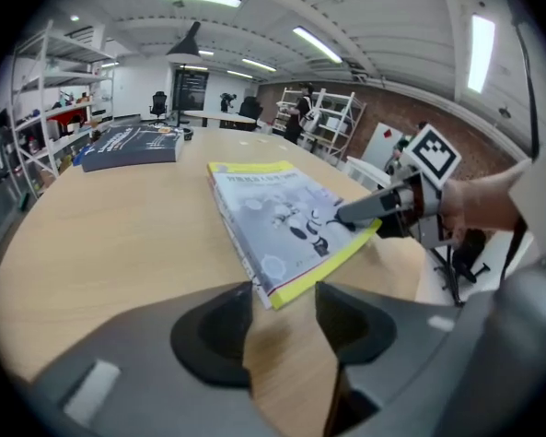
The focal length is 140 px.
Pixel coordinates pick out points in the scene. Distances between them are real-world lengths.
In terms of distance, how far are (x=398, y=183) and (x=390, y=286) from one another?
15.7 cm

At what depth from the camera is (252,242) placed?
5.24 inches

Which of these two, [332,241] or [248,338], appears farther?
[332,241]

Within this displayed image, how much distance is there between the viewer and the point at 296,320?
0.113m

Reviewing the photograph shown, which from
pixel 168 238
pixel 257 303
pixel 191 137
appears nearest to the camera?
pixel 257 303

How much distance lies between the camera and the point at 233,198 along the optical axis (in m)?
0.177

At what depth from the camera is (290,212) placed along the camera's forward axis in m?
0.181

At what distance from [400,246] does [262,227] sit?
0.335 m

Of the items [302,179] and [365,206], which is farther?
[302,179]

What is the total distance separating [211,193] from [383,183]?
1309 mm

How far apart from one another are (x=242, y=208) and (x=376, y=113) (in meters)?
4.063

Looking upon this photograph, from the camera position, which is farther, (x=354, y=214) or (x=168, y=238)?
(x=354, y=214)

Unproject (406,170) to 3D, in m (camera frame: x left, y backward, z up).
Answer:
(-0.185, -0.139, 0.067)

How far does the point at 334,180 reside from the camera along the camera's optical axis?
1.478 feet

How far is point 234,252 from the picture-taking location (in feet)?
0.496

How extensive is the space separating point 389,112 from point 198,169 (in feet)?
13.015

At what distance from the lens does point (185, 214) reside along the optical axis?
0.174 metres

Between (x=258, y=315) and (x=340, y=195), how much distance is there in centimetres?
34.9

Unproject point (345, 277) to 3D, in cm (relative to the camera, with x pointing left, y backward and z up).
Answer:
(-9.4, -16.1, -7.7)

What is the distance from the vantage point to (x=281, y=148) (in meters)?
0.593

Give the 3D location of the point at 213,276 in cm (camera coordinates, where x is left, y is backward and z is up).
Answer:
(5.9, -12.7, -5.7)

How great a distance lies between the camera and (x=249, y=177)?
0.230 meters

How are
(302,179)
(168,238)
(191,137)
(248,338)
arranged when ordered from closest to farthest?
(248,338)
(168,238)
(302,179)
(191,137)
